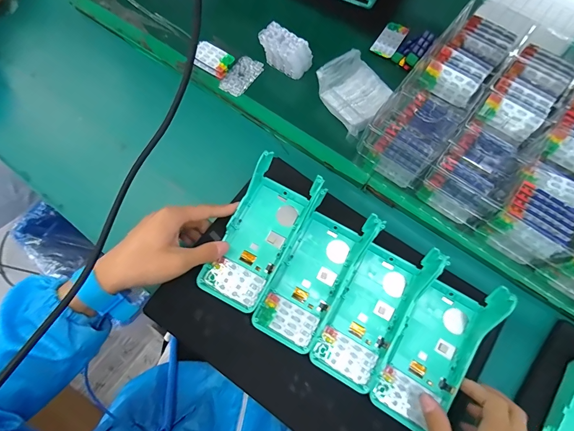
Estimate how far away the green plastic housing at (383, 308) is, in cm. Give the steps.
Edges: (435, 248), (348, 386)
Actual size ≈ 18.0 cm
Size in pixels = √((435 − 348)² + (386 − 248)²) = 163 px
Focal length ≈ 310 px
Distance = focal length × actual size / size in pixels = 310 × 18.0 / 163 = 34.2 cm
